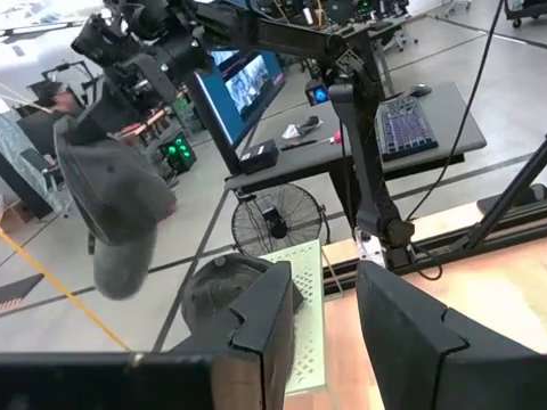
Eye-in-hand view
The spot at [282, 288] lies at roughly 8 cm from the camera.
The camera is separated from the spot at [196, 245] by 327 cm.
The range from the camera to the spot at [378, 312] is 8 cm.
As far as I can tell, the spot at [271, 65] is 159 cm from the camera.
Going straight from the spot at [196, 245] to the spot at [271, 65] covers 204 cm.
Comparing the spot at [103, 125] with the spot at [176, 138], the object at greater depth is the spot at [176, 138].
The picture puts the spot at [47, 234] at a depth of 533 cm.
